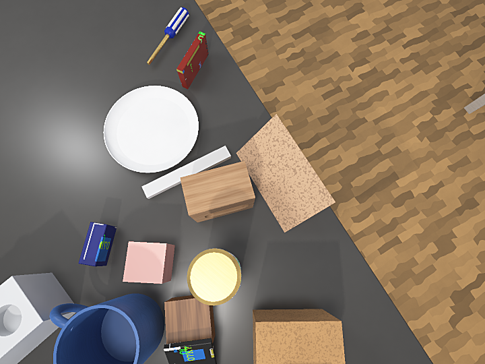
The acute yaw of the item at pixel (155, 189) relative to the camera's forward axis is 60°.
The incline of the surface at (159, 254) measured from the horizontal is 0°.
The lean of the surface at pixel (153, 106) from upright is 90°.
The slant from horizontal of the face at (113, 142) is 27°.
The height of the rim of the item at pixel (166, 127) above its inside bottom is 1 cm.
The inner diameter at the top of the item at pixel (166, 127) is 14 cm.
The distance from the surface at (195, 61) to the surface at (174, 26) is 9 cm.
